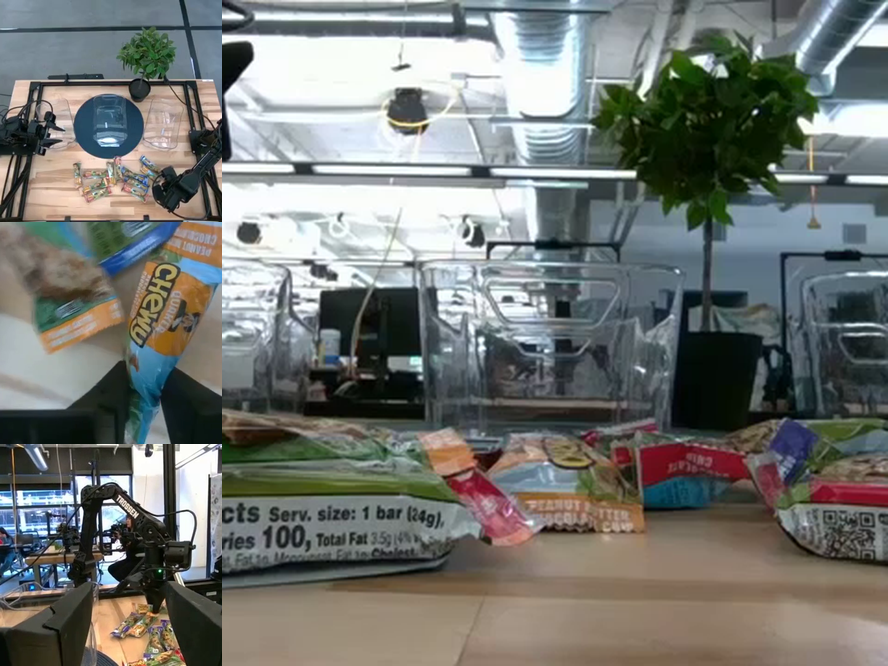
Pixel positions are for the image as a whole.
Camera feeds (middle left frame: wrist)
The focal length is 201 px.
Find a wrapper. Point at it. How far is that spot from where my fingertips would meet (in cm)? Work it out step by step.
Where the fingertips would meet: pixel (141, 368), depth ≈ 10.9 cm
Wrapper: pixel (145, 383), depth ≈ 8.5 cm
Ahead = object depth − fingertip depth = 8.5 − 10.9 = -2.4 cm
Right of the fingertips ≈ 0.0 cm
Down from the fingertips ≈ 0.2 cm
Straight-line distance = √(ahead² + right² + down²) = √((-2.4)² + 0.0² + 0.2²) = 2.4 cm
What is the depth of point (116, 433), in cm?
6.5
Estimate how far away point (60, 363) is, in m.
0.115
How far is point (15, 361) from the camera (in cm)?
11.5
